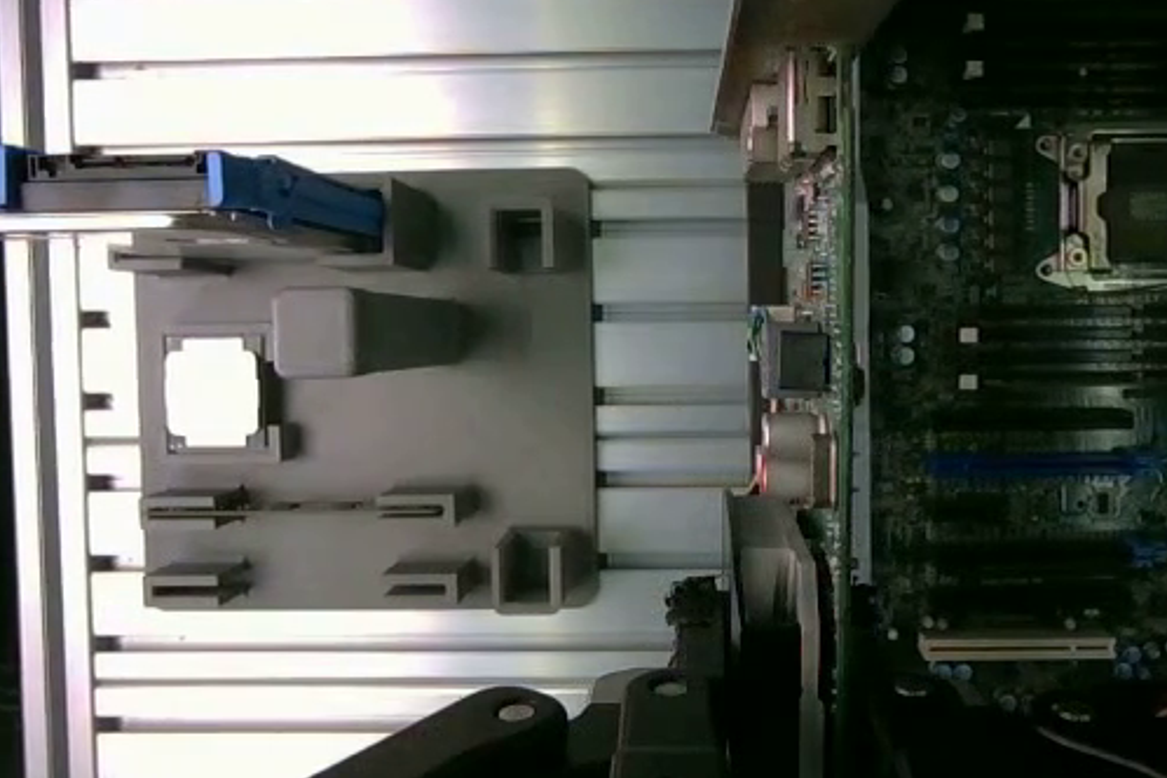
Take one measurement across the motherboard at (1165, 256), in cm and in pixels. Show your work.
True span ≈ 30.7 cm
Endpoints: (1165, 1), (1165, 678)
Span in the image = 678 - 1 = 677 px
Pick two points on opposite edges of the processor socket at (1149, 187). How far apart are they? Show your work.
True span ≈ 7.2 cm
Endpoints: (1149, 125), (1149, 287)
Span in the image = 287 - 125 = 162 px
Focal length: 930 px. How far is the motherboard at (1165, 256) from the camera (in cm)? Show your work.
Depth = focal length * true span / span in the image = 930 * 30.7 / 677 = 42.2 cm
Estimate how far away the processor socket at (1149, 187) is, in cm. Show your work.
Depth = focal length * true span / span in the image = 930 * 7.2 / 162 = 41.3 cm
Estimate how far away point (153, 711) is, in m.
0.453
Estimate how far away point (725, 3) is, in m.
0.432
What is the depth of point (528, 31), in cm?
43.6
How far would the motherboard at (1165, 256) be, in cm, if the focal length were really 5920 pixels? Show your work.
Depth = focal length * true span / span in the image = 5920 * 30.7 / 677 = 268.5 cm
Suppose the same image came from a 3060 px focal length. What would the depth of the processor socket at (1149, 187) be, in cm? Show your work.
Depth = focal length * true span / span in the image = 3060 * 7.2 / 162 = 136.0 cm
